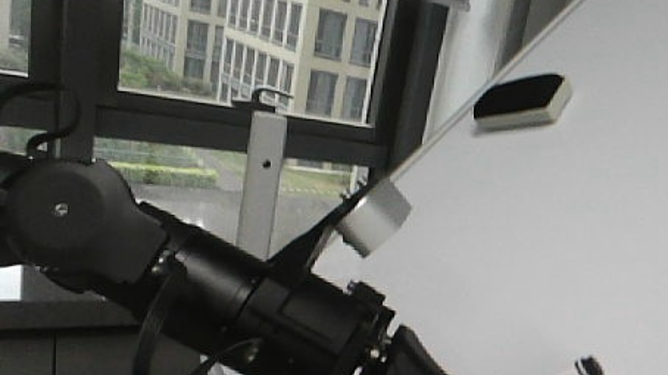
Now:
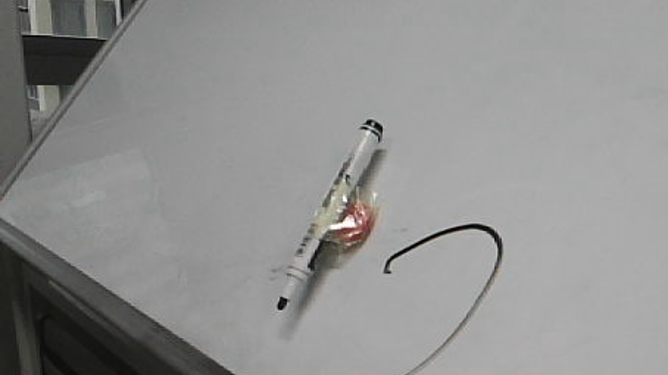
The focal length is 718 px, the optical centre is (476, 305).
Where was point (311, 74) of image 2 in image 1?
[504, 352]
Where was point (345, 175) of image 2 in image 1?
out of view
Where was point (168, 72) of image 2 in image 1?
[382, 277]
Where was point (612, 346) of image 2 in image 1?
out of view
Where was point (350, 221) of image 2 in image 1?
out of view
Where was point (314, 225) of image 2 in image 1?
out of view
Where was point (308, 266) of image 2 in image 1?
out of view
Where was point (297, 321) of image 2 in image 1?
out of view
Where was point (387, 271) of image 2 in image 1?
out of view
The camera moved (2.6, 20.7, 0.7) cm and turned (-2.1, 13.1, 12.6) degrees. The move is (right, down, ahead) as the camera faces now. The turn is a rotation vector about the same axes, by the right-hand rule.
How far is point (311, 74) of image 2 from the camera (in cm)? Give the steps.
Same point in image 1: (504, 352)
Lens distortion: small
Without the rotation = (504, 352) rotated by (2.1, -13.1, -12.6) degrees = (347, 337)
Disparity in y = 337 − 74 = 263 px
Pixels from centre = 337 − 305 = 32 px
Depth = (focal length × move down − pixels from centre × move ahead) ÷ disparity = (718 × 20.7 − 32 × 0.7) ÷ 263 = (14862.6 − 22.4) ÷ 263 = 14840.2 ÷ 263 = 56.4 cm
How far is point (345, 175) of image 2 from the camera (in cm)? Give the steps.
Same point in image 1: out of view, so can't triangulate
Depth ≈ 45.8 cm
